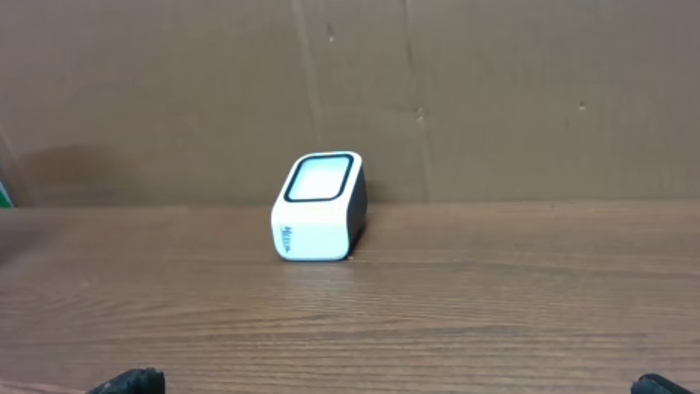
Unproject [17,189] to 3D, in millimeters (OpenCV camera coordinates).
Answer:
(-609, -12, 954)

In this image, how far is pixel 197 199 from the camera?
80.2 centimetres

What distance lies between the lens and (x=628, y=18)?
1.583 ft

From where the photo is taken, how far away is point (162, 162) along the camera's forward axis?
0.80 m

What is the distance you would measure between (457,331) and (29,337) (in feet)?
1.39

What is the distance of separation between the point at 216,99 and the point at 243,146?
73 mm

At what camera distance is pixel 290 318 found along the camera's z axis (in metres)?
0.45

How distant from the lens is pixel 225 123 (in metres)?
0.72

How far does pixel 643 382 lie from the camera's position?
84mm

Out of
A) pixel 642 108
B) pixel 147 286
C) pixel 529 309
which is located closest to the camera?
pixel 529 309

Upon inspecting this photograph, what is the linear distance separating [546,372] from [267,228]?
0.42m

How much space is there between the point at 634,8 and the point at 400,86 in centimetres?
26.6

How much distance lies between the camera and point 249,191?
755mm

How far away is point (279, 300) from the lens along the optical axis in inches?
19.11

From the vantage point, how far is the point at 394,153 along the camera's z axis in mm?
641

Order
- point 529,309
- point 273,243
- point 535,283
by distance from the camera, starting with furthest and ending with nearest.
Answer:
point 273,243 > point 535,283 > point 529,309

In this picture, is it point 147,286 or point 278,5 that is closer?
point 147,286

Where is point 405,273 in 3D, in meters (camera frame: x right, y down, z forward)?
(0.057, 0.078, 0.490)

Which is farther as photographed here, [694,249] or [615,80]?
[615,80]

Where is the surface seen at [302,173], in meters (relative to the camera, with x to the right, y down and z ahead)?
(-0.055, -0.028, 0.589)

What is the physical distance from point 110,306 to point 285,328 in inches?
8.72

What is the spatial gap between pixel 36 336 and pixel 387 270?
0.36 m

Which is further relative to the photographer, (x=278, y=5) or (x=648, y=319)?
(x=278, y=5)
